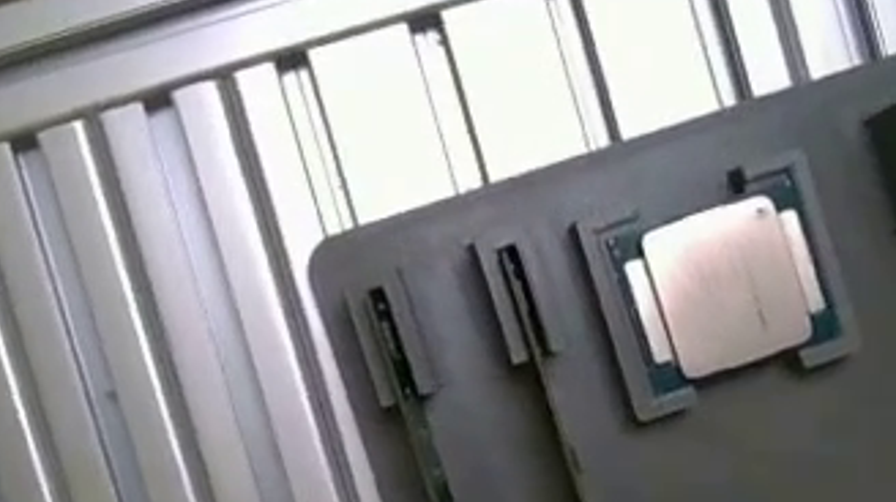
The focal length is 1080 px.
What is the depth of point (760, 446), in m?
0.305
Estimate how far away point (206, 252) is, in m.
0.314
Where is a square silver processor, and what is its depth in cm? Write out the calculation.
Pixel: (728, 266)
Edge pixels: (701, 214), (748, 360)
Apparent size = sqrt((748 - 701)^2 + (360 - 214)^2) = 153 px
Actual size: about 4.1 cm
Distance = focal length * actual size / apparent size = 1080 * 4.1 / 153 = 28.9 cm
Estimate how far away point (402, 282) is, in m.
0.303
